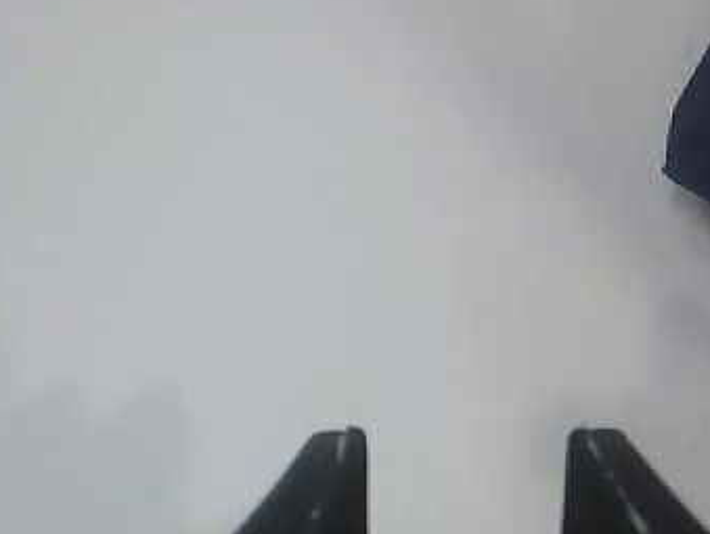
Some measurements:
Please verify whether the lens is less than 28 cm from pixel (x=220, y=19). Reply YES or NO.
NO.
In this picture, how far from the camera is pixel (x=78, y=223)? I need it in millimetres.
430 mm or so.
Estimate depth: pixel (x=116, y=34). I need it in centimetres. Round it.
50 cm, roughly.
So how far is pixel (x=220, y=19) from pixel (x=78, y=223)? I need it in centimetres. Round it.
Somewhere around 13 cm.
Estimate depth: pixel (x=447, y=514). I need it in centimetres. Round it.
Approximately 35 cm.
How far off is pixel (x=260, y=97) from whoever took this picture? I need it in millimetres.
The depth is 469 mm.
